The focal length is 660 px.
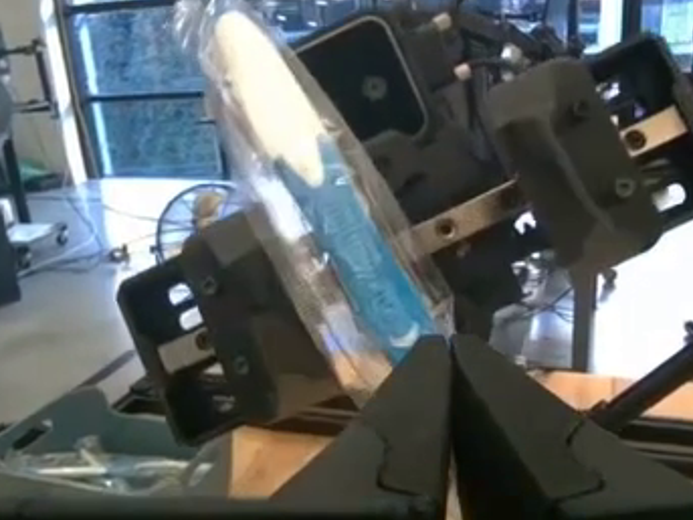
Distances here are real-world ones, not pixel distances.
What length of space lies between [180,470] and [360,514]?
61.1cm

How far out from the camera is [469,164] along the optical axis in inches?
8.17

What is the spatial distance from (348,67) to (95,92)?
5.296m

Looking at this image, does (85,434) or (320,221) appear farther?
(85,434)

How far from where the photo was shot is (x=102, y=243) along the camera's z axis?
4175 millimetres

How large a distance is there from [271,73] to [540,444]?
0.318 feet

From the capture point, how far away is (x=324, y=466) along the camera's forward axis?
0.209 ft

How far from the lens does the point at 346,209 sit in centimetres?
13.1

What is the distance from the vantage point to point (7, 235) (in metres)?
3.660

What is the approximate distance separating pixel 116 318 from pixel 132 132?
2103mm

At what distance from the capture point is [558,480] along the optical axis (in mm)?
60

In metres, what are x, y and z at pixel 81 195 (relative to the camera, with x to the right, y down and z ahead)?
(-1.887, -0.466, 4.837)

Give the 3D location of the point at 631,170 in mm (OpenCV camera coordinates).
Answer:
(81, -25, 179)

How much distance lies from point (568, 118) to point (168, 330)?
0.450ft

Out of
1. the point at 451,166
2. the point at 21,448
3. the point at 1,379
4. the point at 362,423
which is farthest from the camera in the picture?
the point at 1,379

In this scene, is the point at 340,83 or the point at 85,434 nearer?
the point at 340,83

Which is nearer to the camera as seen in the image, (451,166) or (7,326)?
(451,166)

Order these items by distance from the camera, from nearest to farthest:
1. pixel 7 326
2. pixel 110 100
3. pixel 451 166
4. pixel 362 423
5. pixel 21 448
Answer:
pixel 362 423
pixel 451 166
pixel 21 448
pixel 7 326
pixel 110 100

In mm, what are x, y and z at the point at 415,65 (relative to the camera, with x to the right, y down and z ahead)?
(23, -64, 215)

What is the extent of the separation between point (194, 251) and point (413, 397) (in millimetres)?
133

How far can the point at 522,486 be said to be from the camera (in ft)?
0.216

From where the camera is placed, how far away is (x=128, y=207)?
4.663 meters

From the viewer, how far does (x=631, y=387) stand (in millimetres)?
612
